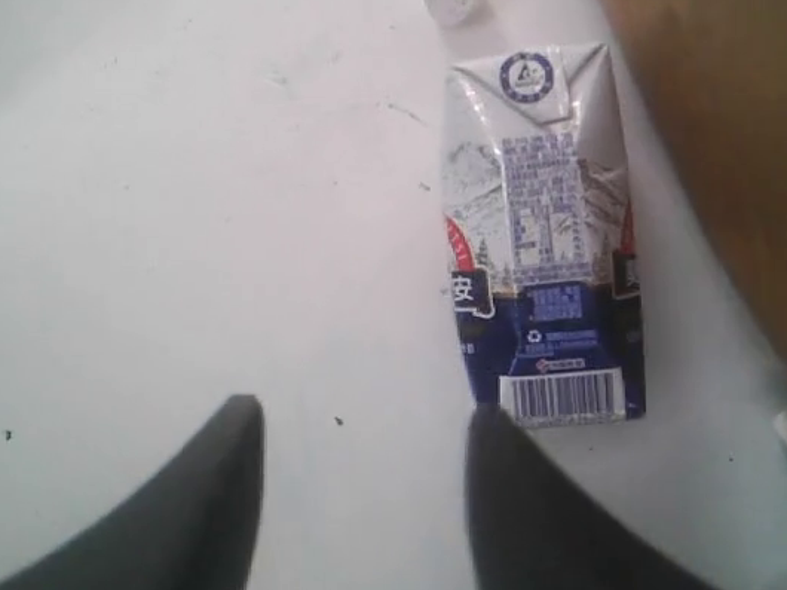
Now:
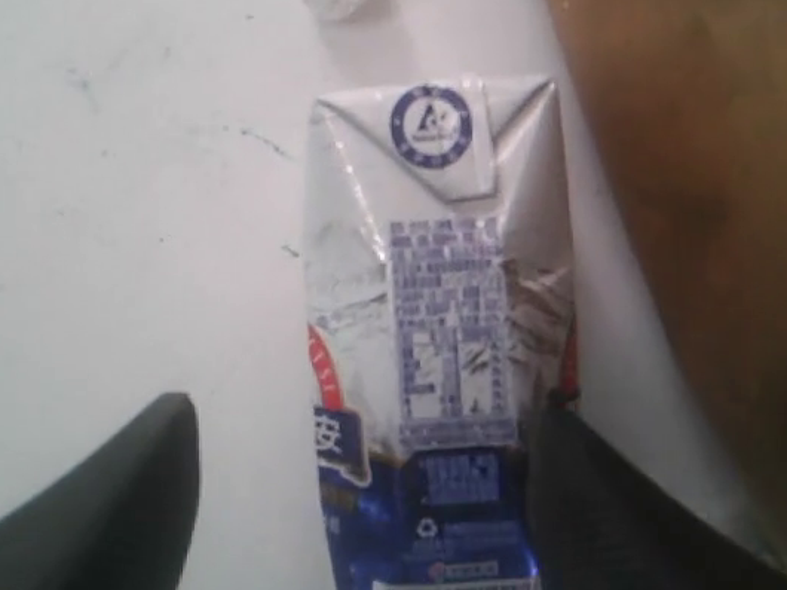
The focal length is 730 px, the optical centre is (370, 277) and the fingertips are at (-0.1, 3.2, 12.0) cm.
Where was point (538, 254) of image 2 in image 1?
[601, 157]
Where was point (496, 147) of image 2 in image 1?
[570, 88]
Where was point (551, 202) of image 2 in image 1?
[609, 123]
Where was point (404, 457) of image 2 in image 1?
[517, 291]
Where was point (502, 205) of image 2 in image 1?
[575, 125]
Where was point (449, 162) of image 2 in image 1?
[539, 98]
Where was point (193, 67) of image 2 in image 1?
[354, 64]
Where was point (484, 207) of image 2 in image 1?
[563, 126]
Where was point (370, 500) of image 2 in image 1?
[494, 325]
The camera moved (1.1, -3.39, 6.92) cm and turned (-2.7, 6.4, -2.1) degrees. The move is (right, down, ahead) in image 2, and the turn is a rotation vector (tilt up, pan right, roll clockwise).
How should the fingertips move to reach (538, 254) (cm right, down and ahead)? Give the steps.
Same point in image 1: (601, 157)
Lens distortion: small
With the camera's turn undone = (601, 157) rotated by (2.7, -6.4, 2.1) degrees = (520, 132)
Parallax in y = 132 - 254 = -122 px
Pixels from centre = 132 - 277 = -145 px
Depth = (focal length * move down - pixels from centre * move ahead) / parallax = (730 * (-3.39) - (-145) * 6.92) / (-122) = (-2474.7 - (-1003.4)) / (-122) = -1471.3 / (-122) = 12.1 cm
Right of the camera = (x - centre x) * depth / focal length = (538 - 370) * 12.1 / 730 = 2.8 cm
Down from the camera = (y - centre y) * depth / focal length = (254 - 277) * 12.1 / 730 = -0.4 cm
Offset = (right, down, depth) - fingertips = (2.8, -0.4, 12.1) - (-0.1, 3.2, 12.0) = (2.9, -3.6, 0.1) cm
Is that point where the fingertips would close? no
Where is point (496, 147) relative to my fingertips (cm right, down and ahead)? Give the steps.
Same point in image 1: (570, 88)
Lens distortion: small
With the camera's turn undone = (570, 88) rotated by (2.7, -6.4, 2.1) degrees = (494, 62)
Parallax in y = 62 - 147 = -85 px
Pixels from centre = 62 - 277 = -215 px
Depth = (focal length * move down - pixels from centre * move ahead) / parallax = (730 * (-3.39) - (-215) * 6.92) / (-85) = (-2474.7 - (-1487.8)) / (-85) = -986.9 / (-85) = 11.6 cm
Right of the camera = (x - centre x) * depth / focal length = (496 - 370) * 11.6 / 730 = 2.0 cm
Down from the camera = (y - centre y) * depth / focal length = (147 - 277) * 11.6 / 730 = -2.1 cm
Offset = (right, down, depth) - fingertips = (2.0, -2.1, 11.6) - (-0.1, 3.2, 12.0) = (2.1, -5.3, -0.4) cm
Is that point where the fingertips would close? no
